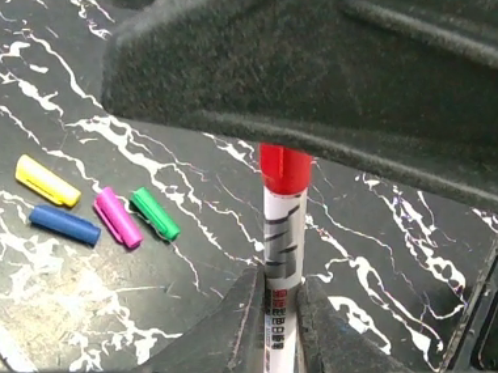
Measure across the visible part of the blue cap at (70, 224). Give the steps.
True span ≈ 4.2 cm
Edges: (31, 211), (99, 235)
Apparent span = √((99 - 31)² + (235 - 211)²) = 72 px
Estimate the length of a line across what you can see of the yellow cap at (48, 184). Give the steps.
True span ≈ 4.1 cm
Edges: (17, 164), (75, 202)
Apparent span = √((75 - 17)² + (202 - 164)²) = 69 px
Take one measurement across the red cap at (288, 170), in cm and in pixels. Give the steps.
True span ≈ 1.0 cm
Edges: (262, 168), (310, 172)
Apparent span = √((310 - 262)² + (172 - 168)²) = 48 px
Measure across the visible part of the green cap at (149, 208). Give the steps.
True span ≈ 4.1 cm
Edges: (135, 191), (175, 238)
Apparent span = √((175 - 135)² + (238 - 191)²) = 62 px
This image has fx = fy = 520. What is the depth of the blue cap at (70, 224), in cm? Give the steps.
Distance from the camera = focal length × true span / apparent span = 520 × 4.2 / 72 = 30.3 cm
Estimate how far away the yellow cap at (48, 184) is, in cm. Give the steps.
Distance from the camera = focal length × true span / apparent span = 520 × 4.1 / 69 = 30.9 cm
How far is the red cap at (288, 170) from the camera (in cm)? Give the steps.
Distance from the camera = focal length × true span / apparent span = 520 × 1.0 / 48 = 10.8 cm
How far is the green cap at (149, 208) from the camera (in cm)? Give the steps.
Distance from the camera = focal length × true span / apparent span = 520 × 4.1 / 62 = 34.4 cm
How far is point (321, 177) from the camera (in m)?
0.437
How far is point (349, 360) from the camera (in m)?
0.086
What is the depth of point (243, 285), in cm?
13.4
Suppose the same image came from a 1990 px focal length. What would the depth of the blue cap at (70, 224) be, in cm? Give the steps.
Distance from the camera = focal length × true span / apparent span = 1990 × 4.2 / 72 = 116.1 cm
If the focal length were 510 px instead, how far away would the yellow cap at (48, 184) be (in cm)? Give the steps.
Distance from the camera = focal length × true span / apparent span = 510 × 4.1 / 69 = 30.3 cm
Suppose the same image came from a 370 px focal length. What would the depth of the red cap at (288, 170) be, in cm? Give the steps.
Distance from the camera = focal length × true span / apparent span = 370 × 1.0 / 48 = 7.7 cm
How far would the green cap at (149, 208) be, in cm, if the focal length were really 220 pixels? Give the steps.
Distance from the camera = focal length × true span / apparent span = 220 × 4.1 / 62 = 14.5 cm
